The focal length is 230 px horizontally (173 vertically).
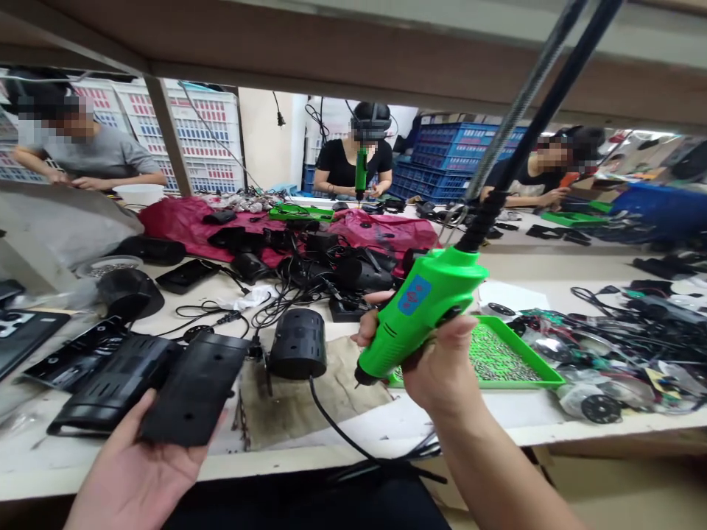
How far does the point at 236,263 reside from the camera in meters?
0.520

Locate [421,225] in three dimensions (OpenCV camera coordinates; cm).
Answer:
(24.1, -19.2, 91.5)

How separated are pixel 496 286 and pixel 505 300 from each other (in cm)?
7.1

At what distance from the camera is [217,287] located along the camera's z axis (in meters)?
0.450

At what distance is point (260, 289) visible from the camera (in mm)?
417

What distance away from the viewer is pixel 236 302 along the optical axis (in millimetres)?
370

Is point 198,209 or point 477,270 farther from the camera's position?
point 198,209

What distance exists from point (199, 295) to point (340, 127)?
174.5cm

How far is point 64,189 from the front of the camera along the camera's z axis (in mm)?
355

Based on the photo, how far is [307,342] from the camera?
0.292 m

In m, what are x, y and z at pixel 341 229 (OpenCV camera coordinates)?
(-0.043, -0.154, 0.760)

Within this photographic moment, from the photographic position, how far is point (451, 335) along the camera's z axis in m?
0.155

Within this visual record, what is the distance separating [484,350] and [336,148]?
52.84 inches

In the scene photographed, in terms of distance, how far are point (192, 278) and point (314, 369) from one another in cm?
36.0

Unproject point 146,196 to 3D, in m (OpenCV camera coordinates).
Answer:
(-0.811, -0.360, 0.781)

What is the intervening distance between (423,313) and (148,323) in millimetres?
431

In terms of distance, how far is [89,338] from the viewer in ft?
0.825

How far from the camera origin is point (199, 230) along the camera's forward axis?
0.666 m

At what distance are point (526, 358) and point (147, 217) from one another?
932mm
